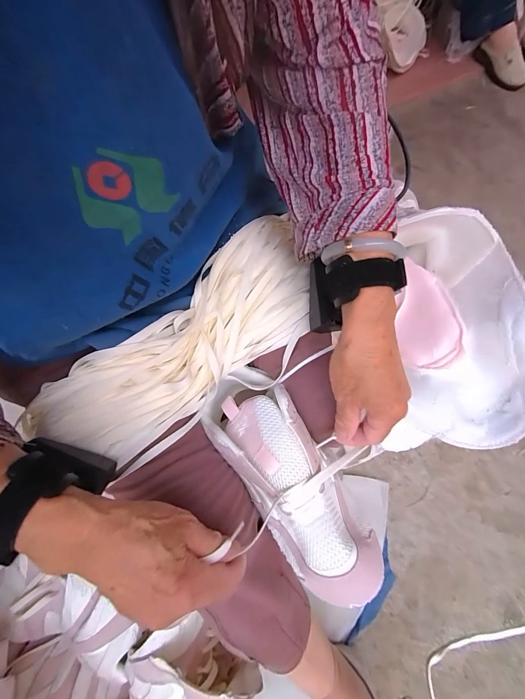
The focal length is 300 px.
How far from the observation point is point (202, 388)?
0.32 m

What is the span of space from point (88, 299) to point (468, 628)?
2.608 ft

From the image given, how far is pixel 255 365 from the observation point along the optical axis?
0.36 metres

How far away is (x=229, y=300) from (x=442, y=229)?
0.778ft

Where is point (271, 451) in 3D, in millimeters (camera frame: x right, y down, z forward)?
(8, 97, 288)

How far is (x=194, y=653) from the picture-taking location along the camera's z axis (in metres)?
0.39

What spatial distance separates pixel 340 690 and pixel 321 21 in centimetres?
69.8

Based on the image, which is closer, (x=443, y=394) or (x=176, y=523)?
(x=176, y=523)

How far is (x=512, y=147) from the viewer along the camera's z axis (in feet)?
3.24

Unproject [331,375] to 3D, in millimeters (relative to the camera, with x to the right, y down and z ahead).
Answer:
(59, 22, 257)

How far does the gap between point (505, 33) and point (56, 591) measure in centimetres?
204.5

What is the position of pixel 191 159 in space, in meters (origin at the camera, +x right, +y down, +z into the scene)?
(-0.052, -0.139, 0.220)

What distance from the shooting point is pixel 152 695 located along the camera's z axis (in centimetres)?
35.5

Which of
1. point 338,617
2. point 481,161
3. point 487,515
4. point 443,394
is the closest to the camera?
point 443,394

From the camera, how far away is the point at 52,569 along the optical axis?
190mm

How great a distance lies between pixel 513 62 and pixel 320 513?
174.5 cm

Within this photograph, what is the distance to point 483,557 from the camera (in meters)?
0.58

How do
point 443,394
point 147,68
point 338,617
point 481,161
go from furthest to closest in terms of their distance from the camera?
point 481,161, point 338,617, point 443,394, point 147,68

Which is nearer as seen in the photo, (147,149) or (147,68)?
(147,68)

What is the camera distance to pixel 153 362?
0.970ft

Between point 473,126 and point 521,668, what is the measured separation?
144.6cm

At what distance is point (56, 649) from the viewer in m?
0.42

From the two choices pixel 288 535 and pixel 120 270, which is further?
pixel 288 535
